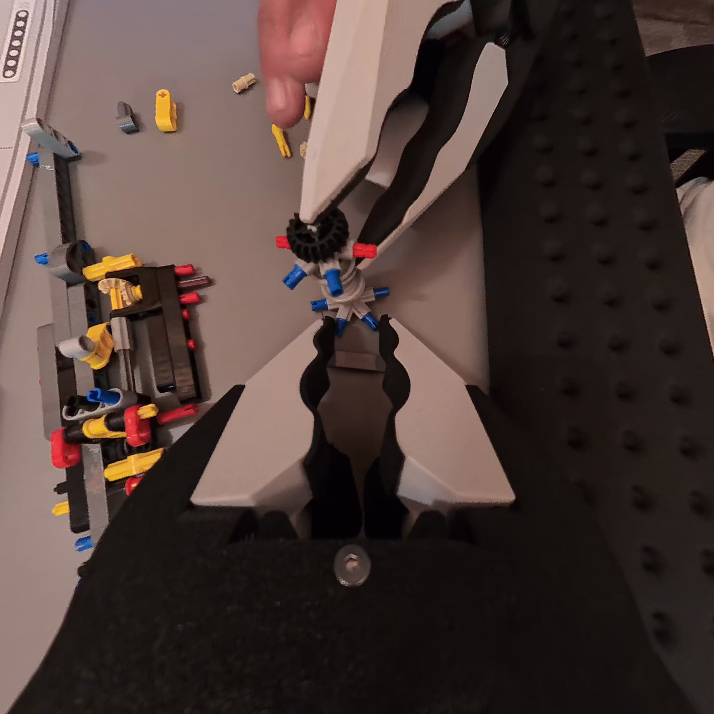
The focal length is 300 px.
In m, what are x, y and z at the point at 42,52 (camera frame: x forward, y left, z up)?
(0.182, 0.190, 0.185)

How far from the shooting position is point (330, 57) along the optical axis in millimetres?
82

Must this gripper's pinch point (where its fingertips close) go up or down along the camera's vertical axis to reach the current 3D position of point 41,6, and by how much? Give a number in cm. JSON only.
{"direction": "up", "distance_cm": 20.8}

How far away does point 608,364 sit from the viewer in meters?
0.132

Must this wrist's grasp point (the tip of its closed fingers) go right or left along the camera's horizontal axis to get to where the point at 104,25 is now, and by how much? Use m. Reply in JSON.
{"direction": "left", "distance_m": 0.164}

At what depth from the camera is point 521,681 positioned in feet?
0.127

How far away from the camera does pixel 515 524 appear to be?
0.059 metres

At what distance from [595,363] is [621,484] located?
49 mm

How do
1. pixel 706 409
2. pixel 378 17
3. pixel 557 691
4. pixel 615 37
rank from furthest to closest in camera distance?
pixel 615 37, pixel 706 409, pixel 378 17, pixel 557 691

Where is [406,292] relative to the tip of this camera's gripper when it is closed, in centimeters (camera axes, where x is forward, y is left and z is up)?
(0.6, -2.6, 2.0)

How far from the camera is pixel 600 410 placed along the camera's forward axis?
0.415 ft

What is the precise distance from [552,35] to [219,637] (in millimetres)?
302

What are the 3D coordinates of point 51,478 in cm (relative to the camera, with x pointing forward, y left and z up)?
(13.1, 13.4, -5.3)

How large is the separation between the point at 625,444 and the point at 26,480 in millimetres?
255

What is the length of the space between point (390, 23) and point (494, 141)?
0.117 metres

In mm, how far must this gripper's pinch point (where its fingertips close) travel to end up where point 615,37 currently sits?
239

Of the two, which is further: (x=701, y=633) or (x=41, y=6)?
(x=41, y=6)

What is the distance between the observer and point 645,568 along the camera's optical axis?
0.369 feet

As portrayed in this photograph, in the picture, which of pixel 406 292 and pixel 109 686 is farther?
pixel 406 292

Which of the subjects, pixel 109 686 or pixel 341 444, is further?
pixel 341 444

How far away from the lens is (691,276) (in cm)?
14.3

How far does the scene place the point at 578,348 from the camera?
0.133m

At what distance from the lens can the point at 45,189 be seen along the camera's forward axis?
155mm

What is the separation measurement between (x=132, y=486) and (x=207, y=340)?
69mm

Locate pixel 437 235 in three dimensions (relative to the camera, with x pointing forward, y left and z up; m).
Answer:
(0.167, -0.045, 0.068)

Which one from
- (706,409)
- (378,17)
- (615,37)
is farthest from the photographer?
(615,37)

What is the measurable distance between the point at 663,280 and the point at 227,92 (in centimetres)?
26.3
